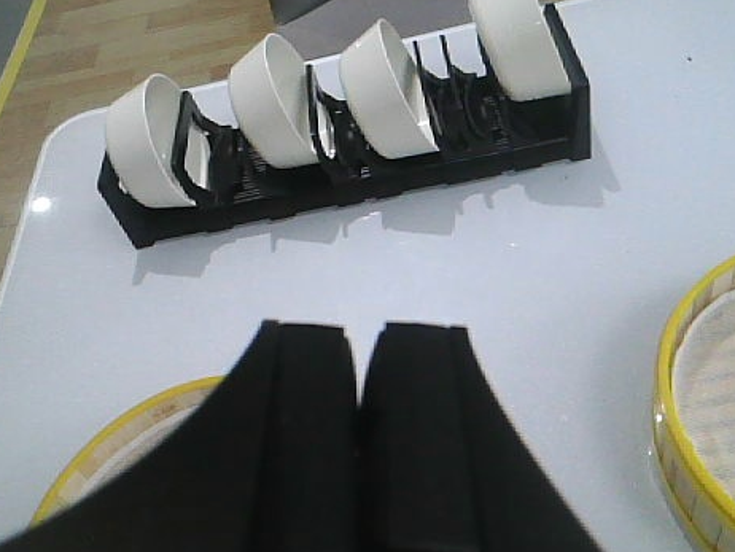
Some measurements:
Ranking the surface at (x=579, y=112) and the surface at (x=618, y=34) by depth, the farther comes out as the surface at (x=618, y=34).
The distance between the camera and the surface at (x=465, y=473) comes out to 8.5 cm.
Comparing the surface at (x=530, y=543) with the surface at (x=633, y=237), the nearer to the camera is the surface at (x=530, y=543).
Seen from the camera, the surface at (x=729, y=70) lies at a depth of 67.8 cm.
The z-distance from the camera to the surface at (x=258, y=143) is 63.5 cm.
